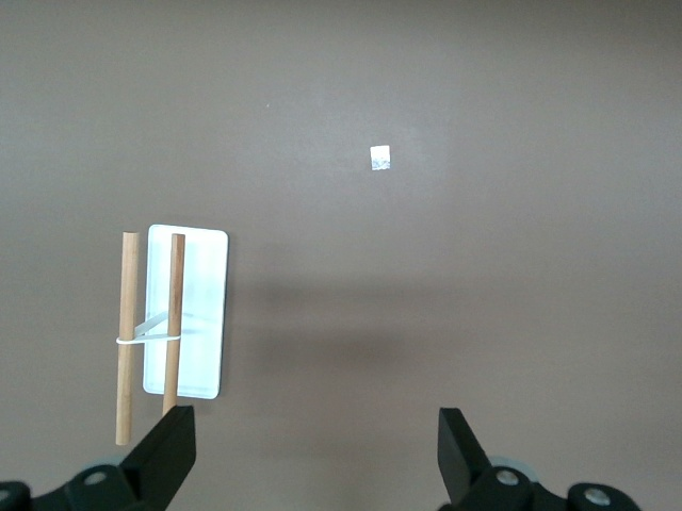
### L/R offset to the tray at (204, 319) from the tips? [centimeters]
left: 18.5 cm

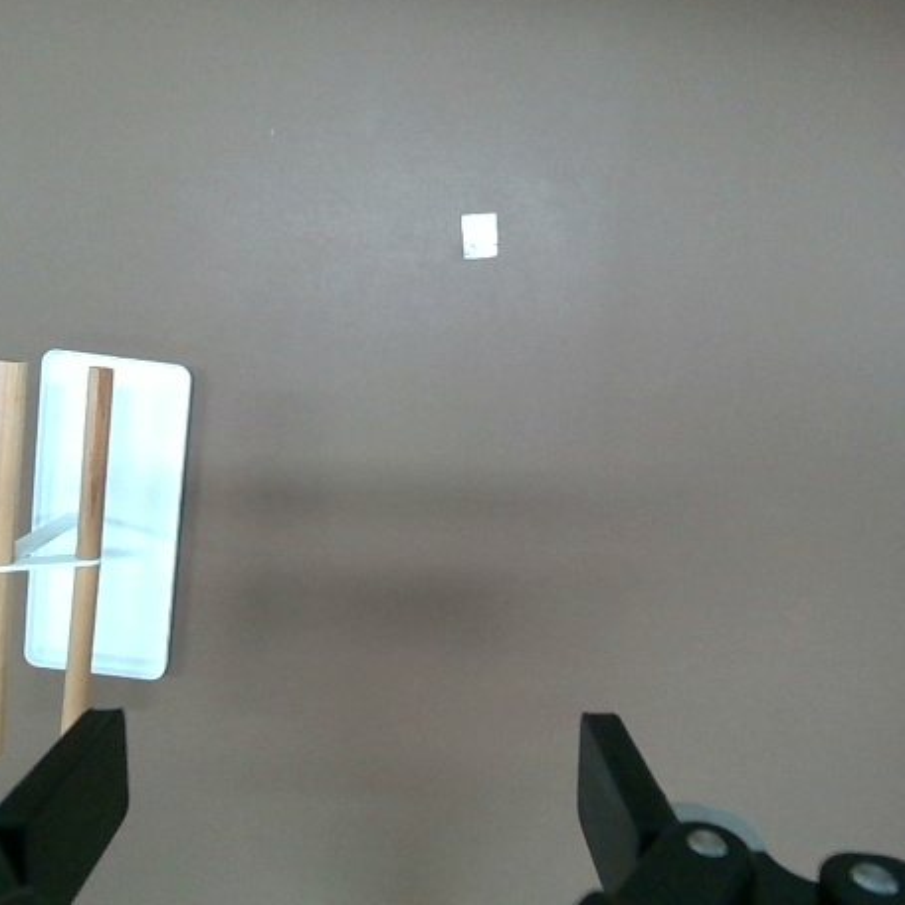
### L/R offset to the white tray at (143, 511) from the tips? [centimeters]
left: 18.2 cm

